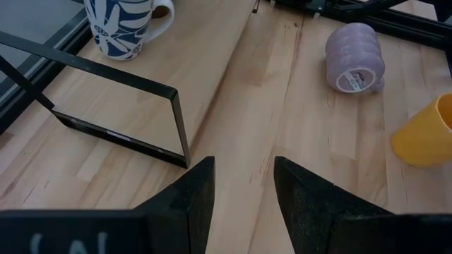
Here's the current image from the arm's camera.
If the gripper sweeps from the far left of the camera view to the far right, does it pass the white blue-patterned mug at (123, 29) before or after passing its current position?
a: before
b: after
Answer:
a
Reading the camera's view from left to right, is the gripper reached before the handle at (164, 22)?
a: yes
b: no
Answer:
b
